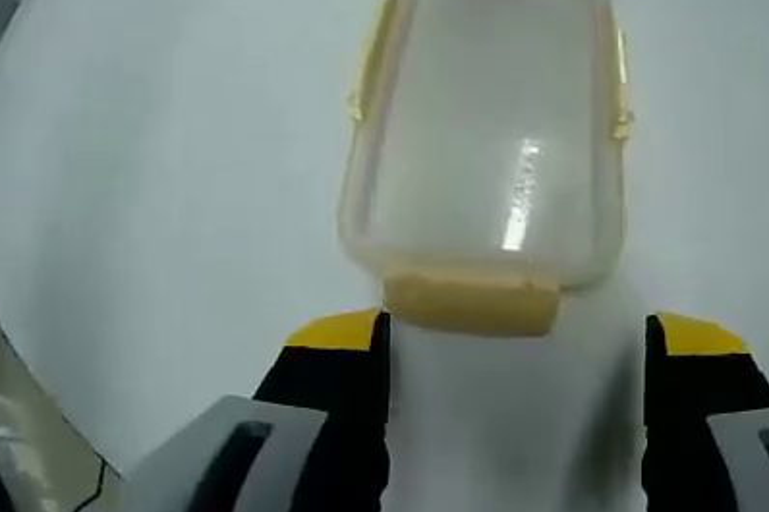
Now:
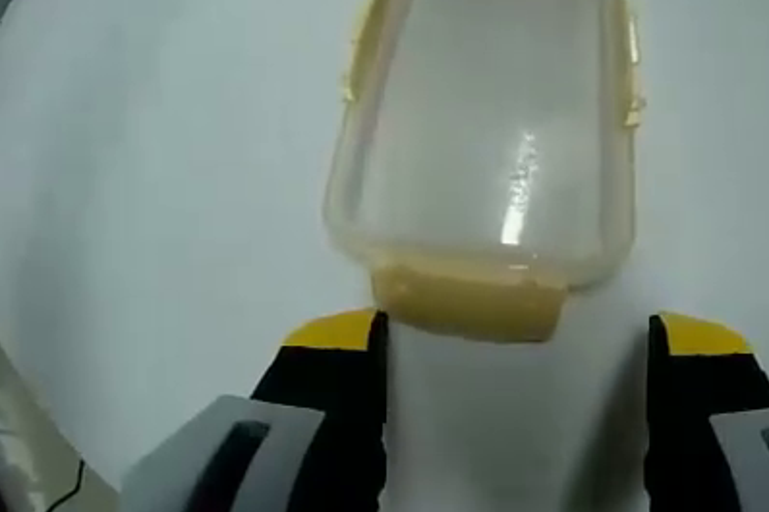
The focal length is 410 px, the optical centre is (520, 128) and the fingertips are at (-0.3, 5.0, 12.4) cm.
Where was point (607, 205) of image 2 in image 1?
[599, 213]
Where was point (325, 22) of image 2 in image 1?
[331, 41]
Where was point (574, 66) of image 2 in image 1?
[568, 82]
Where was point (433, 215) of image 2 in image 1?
[438, 225]
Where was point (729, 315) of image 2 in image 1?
[720, 311]
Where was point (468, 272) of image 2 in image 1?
[471, 277]
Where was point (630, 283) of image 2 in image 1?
[625, 280]
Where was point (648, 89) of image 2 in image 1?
[635, 103]
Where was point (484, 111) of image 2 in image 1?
[484, 123]
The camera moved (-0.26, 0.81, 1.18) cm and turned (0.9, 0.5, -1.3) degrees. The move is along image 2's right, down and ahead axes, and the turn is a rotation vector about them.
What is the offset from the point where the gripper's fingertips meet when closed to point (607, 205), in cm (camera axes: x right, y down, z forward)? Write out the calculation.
In image 1: (599, 213)
Lens distortion: small
Without the rotation = (599, 213) rotated by (-0.9, -0.5, 1.3) degrees = (594, 221)
Shift in y = 221 − 205 = 16 px
Pixels from centre = 221 − 128 = 93 px
Depth = (focal length × move down − pixels from centre × move ahead) / shift = (410 × 0.81 − 93 × 1.18) / 16 = (332.1 − 109.74) / 16 = 222.36 / 16 = 13.9 cm
Right of the camera = (x − centre x) × depth / focal length = (607 − 520) × 13.9 / 410 = 2.9 cm
Down from the camera = (y − centre y) × depth / focal length = (205 − 128) × 13.9 / 410 = 2.6 cm
From the fingertips = (right, down, depth) − fingertips = (2.9, 2.6, 13.9) − (-0.3, 5.0, 12.4) = (3.2, -2.4, 1.5) cm
Between the fingers? no
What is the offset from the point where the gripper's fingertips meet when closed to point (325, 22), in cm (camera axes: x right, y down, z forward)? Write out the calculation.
In image 1: (331, 41)
Lens distortion: too large to triangulate
Depth ≈ 18.2 cm
Right of the camera ≈ -9.7 cm
Down from the camera ≈ -5.2 cm
From the fingertips = (right, down, depth) − fingertips = (-9.7, -5.2, 18.2) − (-0.3, 5.0, 12.4) = (-9.4, -10.2, 5.8) cm
Between the fingers? no
